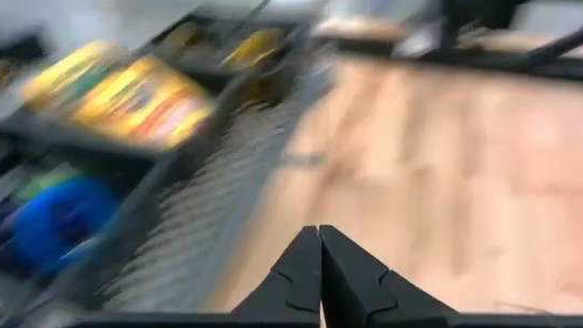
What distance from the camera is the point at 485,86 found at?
58.4 cm

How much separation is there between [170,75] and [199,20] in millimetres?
126

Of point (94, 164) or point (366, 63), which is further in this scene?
point (366, 63)

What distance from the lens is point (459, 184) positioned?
1.428 feet

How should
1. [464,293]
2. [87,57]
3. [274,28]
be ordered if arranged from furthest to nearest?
[274,28] > [464,293] > [87,57]

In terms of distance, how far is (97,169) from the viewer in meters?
0.276

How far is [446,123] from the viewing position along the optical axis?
1.707 feet

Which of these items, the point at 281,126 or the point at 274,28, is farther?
the point at 274,28

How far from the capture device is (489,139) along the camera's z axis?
0.492 m

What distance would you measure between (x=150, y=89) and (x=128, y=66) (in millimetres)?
31

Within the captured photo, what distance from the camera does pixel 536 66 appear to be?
1.958 feet

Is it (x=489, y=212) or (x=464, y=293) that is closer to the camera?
(x=464, y=293)

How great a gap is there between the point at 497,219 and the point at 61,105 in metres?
0.442

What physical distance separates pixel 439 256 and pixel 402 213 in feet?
0.210

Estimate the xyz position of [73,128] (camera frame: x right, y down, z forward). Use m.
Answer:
(-0.165, -0.027, 0.262)

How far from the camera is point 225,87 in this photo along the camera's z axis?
31.7 cm

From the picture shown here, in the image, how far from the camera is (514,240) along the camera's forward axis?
0.375m

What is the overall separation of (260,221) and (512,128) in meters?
0.384

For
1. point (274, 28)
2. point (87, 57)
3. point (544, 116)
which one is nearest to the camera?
point (87, 57)

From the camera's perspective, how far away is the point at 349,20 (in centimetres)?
74.9

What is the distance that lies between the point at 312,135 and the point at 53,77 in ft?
1.069

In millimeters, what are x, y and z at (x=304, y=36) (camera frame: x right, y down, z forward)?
(13, -132, 368)

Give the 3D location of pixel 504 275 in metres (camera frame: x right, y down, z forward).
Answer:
(0.212, 0.111, 0.347)
